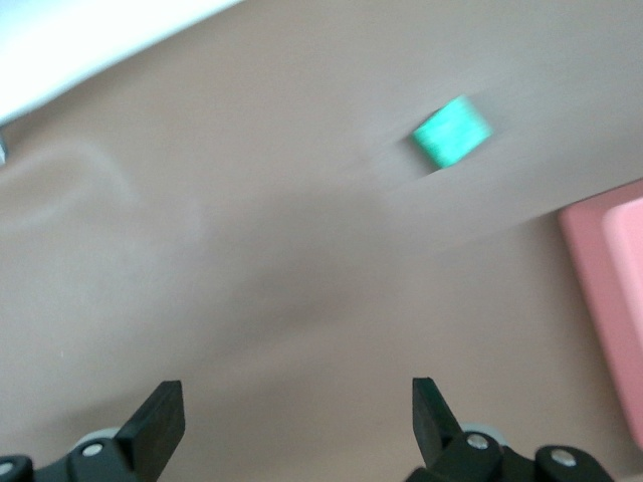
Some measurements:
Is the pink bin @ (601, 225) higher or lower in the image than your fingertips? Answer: The pink bin @ (601, 225) is higher in the image.
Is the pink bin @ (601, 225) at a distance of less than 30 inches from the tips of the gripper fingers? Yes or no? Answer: Yes
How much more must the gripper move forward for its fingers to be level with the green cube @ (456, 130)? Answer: 22.8 centimetres along the approach axis.
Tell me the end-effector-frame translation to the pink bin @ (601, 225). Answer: Move 26.2 centimetres right, 5.4 centimetres up and 18.8 centimetres forward.
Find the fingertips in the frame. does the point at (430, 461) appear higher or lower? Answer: In the frame, the point at (430, 461) appears lower than the fingertips.
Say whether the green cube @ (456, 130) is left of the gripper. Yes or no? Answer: No
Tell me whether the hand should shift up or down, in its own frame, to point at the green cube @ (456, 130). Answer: It's up in the gripper's frame.
